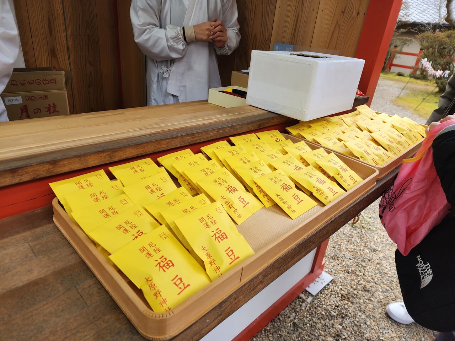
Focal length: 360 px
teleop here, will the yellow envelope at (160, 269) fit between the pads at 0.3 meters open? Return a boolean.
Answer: True
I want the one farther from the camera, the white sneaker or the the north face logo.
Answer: The white sneaker
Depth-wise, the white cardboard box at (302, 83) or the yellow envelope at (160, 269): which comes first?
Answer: The yellow envelope
